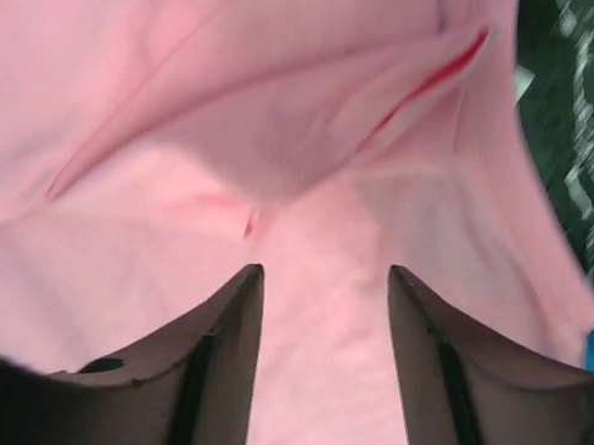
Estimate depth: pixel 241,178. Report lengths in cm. 21.1
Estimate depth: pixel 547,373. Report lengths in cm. 6.4
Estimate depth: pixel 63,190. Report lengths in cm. 23.7
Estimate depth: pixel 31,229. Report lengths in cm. 25.3
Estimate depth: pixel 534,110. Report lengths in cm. 17.7
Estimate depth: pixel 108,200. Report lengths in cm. 23.2
